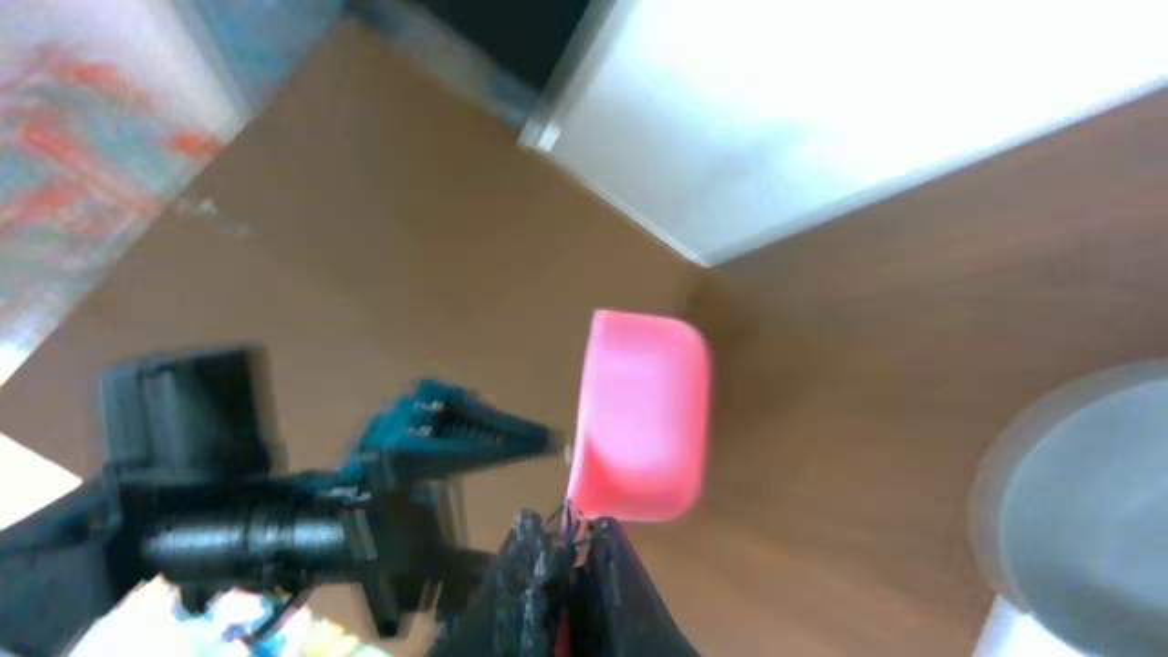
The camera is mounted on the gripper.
With the gripper opened to 34 millimeters, will the pink scoop at pixel x=639, y=457 fit between the fingers? (Y/N) Y.
Please estimate the real-world length of the pink scoop at pixel x=639, y=457, taking its longest visible dimension. (Unit: millimeters) Number only. 39
What's the range from the camera to the pink scoop at pixel x=639, y=457, in millimeters? Number only. 105
